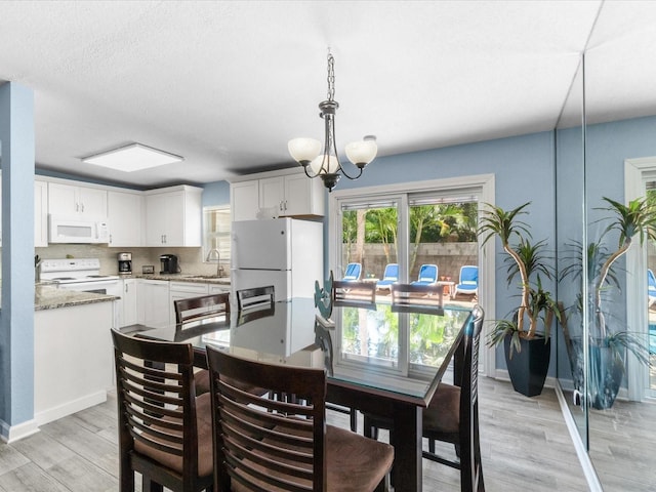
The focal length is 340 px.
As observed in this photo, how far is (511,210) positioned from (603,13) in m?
1.96

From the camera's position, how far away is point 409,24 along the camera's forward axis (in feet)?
5.36

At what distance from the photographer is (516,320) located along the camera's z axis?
10.4 ft

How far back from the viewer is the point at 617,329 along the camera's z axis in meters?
1.61

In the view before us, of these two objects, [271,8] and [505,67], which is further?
[505,67]

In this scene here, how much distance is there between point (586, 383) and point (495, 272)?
1.36 m

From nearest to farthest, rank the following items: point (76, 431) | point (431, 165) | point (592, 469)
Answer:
point (592, 469), point (76, 431), point (431, 165)

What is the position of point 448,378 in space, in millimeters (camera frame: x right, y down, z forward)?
(1127, 1242, 3158)

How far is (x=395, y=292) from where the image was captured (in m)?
2.96

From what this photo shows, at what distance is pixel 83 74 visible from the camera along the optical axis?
6.87ft

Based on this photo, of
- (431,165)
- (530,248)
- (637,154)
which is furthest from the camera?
(431,165)

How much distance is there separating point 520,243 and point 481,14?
7.28ft

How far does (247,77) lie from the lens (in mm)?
2137

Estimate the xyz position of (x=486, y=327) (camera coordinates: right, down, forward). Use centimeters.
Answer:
(159, 82, 338)

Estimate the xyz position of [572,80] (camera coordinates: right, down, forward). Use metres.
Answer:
(1.57, -1.07, 2.17)

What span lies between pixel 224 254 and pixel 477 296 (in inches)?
144

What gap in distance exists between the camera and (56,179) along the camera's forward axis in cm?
448

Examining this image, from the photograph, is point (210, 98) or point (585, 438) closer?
point (585, 438)

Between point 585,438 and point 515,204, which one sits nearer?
point 585,438

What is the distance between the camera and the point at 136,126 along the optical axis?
2.95 m

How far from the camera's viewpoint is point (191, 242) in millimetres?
5250

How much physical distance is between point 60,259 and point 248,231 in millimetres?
3021

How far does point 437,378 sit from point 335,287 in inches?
74.3
